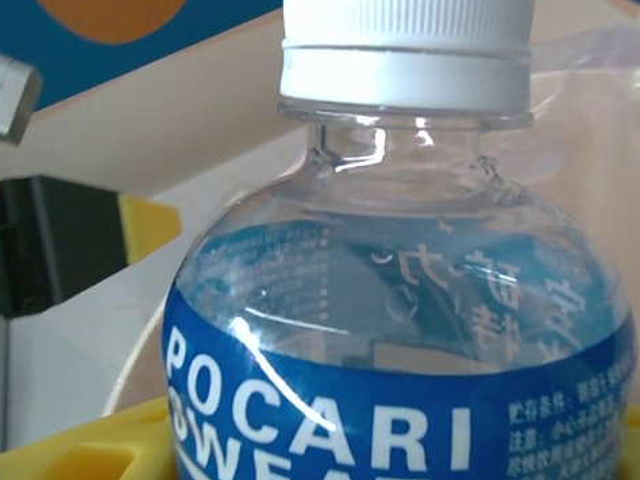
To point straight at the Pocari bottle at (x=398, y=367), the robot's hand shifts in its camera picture up.
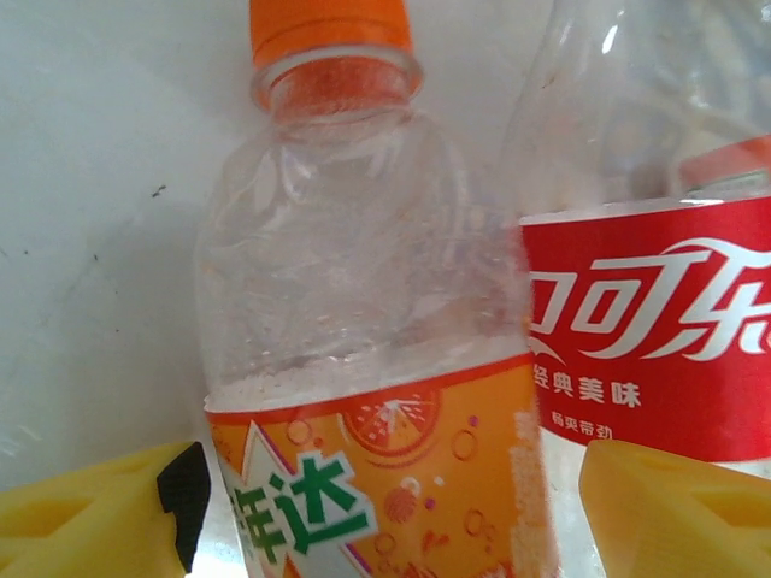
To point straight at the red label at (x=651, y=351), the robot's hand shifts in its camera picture up.
